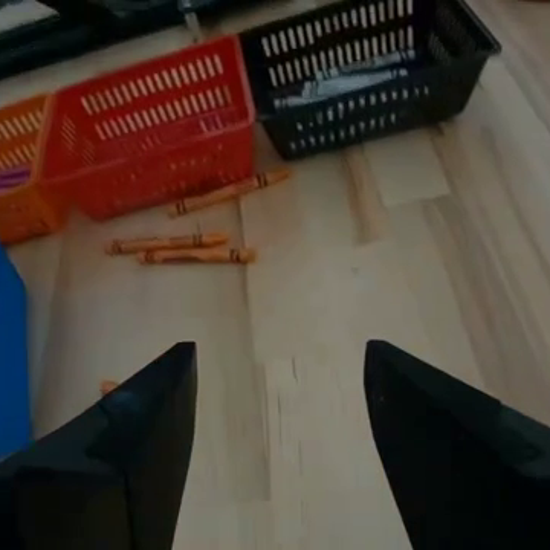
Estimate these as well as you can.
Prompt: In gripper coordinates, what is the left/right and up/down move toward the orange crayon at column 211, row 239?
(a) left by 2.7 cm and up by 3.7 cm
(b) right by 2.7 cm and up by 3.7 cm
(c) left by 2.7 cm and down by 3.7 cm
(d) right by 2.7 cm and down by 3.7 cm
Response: (c)

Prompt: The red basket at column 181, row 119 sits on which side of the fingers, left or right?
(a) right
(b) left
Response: (b)

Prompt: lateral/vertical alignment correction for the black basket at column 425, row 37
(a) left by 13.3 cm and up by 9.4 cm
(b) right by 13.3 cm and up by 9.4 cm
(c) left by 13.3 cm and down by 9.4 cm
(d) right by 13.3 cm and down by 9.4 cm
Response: (b)

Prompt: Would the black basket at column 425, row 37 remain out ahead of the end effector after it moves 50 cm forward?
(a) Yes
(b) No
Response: (b)

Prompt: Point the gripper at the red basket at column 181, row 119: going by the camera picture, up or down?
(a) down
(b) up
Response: (b)

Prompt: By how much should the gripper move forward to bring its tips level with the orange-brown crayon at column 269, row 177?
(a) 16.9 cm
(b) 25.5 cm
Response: (b)

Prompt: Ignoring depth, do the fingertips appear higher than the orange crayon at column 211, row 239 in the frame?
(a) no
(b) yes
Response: (a)

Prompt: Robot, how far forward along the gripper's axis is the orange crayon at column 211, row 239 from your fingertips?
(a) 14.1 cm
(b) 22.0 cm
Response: (b)

